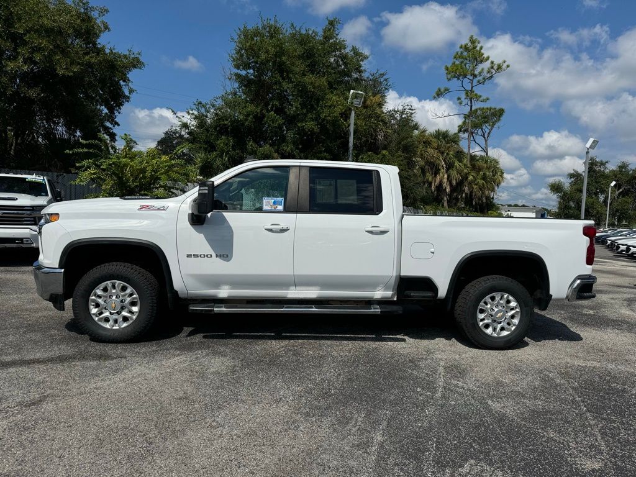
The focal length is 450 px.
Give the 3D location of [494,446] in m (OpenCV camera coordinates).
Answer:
(1.15, 1.35, 2.92)

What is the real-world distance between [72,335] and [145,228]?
1.56m

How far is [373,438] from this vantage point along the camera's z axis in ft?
9.76

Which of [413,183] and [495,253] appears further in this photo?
[413,183]

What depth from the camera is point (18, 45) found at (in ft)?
47.7

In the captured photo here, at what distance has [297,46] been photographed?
20734mm

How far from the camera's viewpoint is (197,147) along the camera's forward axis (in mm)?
19594

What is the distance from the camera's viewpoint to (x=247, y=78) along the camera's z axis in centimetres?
2005

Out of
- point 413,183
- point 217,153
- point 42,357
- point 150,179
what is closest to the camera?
point 42,357

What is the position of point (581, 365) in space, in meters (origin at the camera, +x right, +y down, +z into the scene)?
(2.63, 1.27, 4.48)

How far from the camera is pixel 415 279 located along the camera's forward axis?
4723 mm

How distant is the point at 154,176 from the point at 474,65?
98.8 ft

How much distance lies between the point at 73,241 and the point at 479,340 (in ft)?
14.0

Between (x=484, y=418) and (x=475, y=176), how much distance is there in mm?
28795

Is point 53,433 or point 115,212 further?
point 115,212

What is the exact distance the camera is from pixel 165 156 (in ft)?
35.2

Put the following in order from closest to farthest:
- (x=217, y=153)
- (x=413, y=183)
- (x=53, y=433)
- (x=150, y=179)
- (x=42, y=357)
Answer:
1. (x=53, y=433)
2. (x=42, y=357)
3. (x=150, y=179)
4. (x=217, y=153)
5. (x=413, y=183)

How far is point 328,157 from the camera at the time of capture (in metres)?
20.3

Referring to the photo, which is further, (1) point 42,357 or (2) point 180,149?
(2) point 180,149

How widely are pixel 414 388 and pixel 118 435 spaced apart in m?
2.27

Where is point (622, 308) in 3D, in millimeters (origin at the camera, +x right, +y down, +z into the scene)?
(4917, 1138, 7234)

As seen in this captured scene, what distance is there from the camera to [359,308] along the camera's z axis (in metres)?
4.64

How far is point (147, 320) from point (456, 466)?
10.6ft
